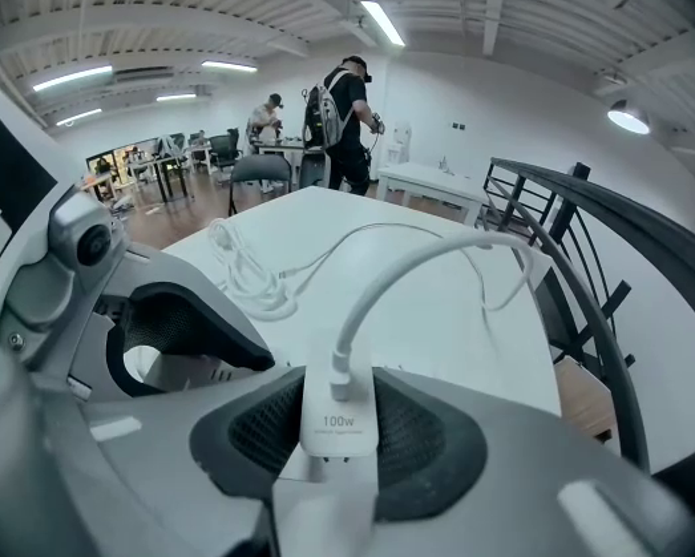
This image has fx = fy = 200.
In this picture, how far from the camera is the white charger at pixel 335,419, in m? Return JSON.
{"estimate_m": 0.09}
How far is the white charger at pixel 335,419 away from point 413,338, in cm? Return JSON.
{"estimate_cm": 13}
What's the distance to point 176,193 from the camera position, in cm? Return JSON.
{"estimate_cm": 295}
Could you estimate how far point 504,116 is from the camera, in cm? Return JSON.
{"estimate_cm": 212}
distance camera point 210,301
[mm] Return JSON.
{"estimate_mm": 105}
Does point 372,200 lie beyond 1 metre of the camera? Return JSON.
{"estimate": false}
